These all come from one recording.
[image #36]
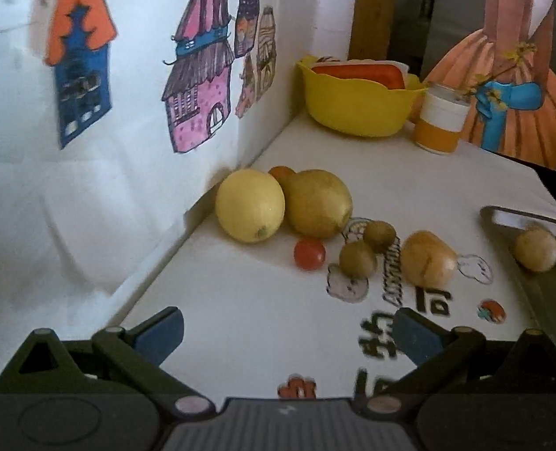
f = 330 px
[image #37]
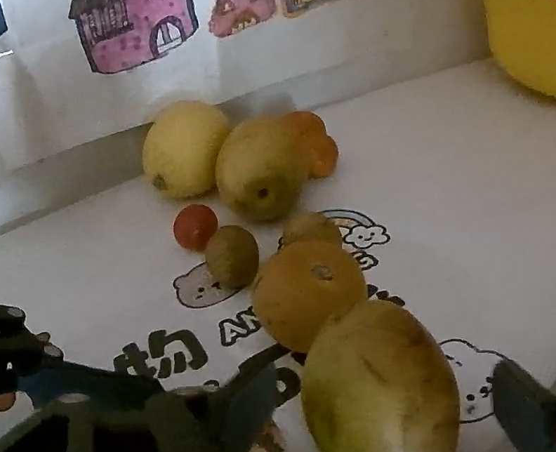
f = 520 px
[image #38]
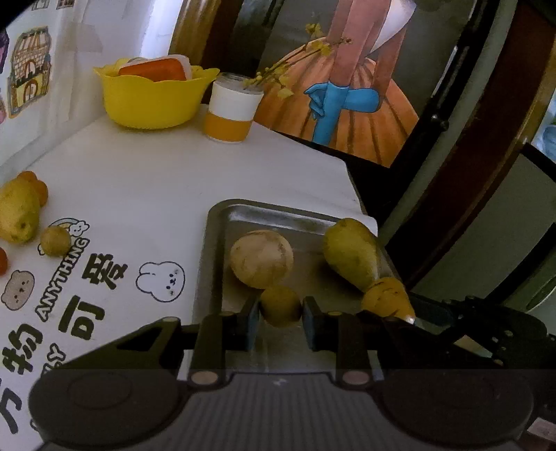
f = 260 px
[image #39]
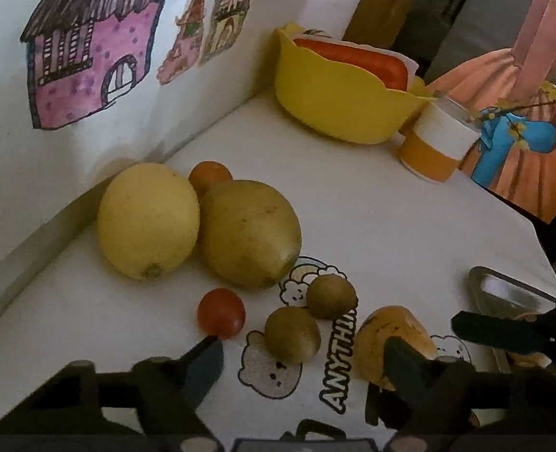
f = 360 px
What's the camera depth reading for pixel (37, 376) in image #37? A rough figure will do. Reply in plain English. Maybe 18 cm.
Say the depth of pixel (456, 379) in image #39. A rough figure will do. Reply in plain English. Its depth is about 8 cm.
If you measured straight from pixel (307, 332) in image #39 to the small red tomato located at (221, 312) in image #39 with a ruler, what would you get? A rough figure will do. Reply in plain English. It comes to 4 cm.
